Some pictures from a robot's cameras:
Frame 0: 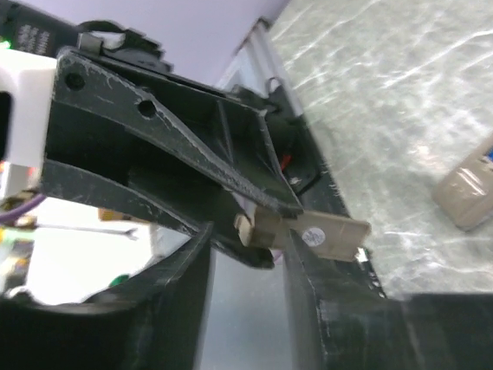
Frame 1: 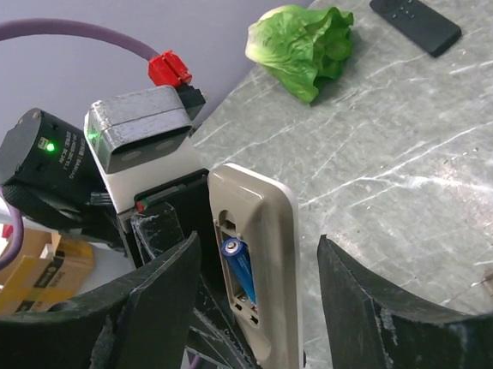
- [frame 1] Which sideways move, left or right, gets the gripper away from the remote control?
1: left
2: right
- 1
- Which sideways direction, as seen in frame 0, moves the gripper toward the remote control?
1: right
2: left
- 1
